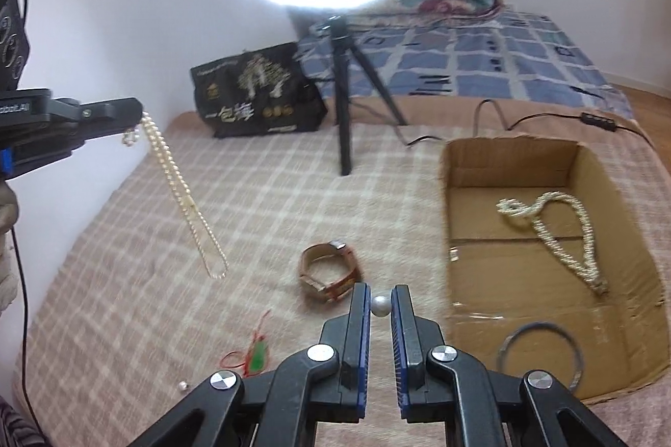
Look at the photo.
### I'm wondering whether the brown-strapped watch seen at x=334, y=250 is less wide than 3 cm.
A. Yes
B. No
B. No

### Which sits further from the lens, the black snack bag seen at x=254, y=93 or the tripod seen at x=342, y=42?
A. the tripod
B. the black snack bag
B. the black snack bag

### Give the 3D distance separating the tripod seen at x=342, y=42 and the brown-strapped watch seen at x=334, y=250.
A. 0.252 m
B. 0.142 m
A. 0.252 m

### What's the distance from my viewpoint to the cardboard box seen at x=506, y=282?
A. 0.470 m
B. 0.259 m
B. 0.259 m

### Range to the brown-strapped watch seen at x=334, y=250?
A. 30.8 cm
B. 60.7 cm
A. 30.8 cm

